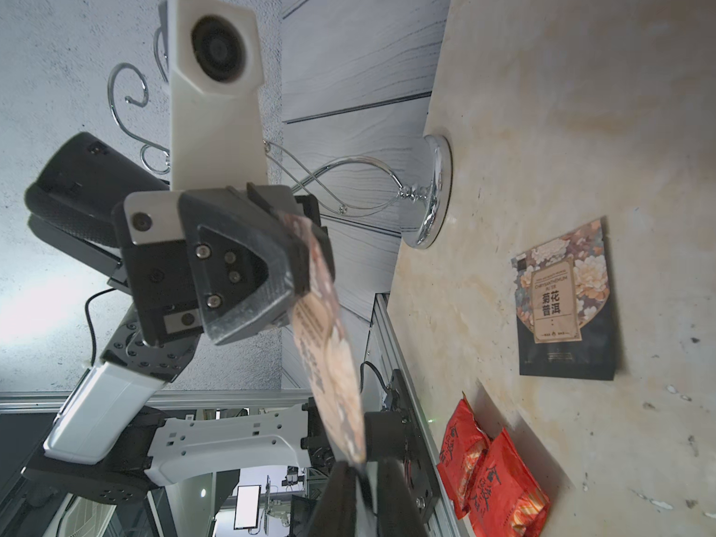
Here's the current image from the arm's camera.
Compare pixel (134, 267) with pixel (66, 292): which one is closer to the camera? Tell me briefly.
Between pixel (134, 267) and pixel (66, 292), the lens is nearest to pixel (134, 267).
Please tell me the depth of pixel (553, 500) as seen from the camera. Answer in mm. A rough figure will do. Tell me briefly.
The z-distance from the camera to pixel (553, 500) is 197 millimetres.
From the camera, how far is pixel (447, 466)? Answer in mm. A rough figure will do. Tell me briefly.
In camera coordinates, pixel (447, 466) has a depth of 292 millimetres.
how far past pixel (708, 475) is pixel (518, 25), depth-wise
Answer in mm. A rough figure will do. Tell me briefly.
From the camera, pixel (518, 25) is more distant than pixel (708, 475) by 152 millimetres.
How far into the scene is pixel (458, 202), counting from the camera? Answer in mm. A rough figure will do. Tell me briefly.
In this image, the depth of pixel (458, 202) is roughly 358 millimetres.
